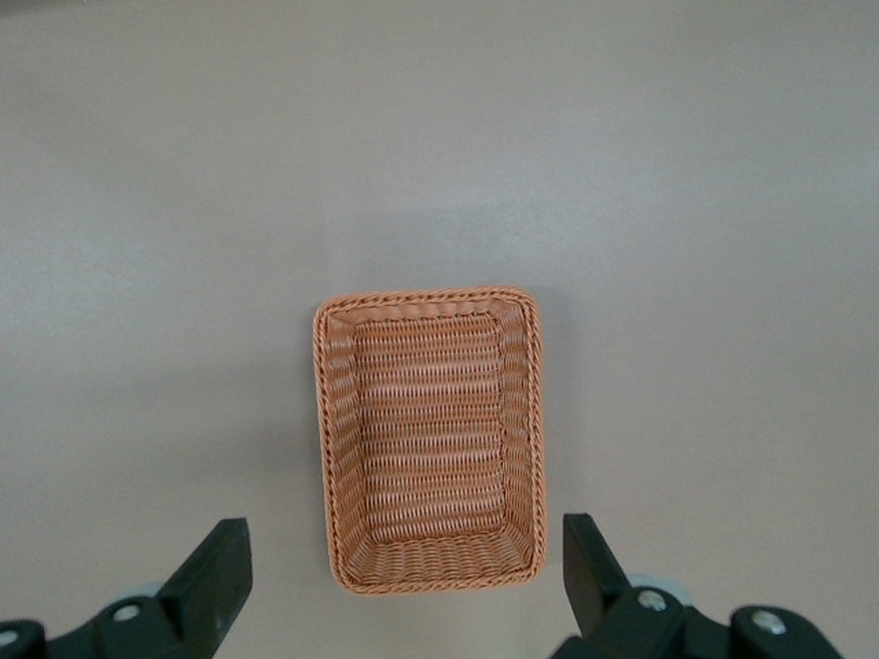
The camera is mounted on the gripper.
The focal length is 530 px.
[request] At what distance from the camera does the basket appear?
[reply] 62.9 cm
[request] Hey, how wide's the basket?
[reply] 23.8 cm
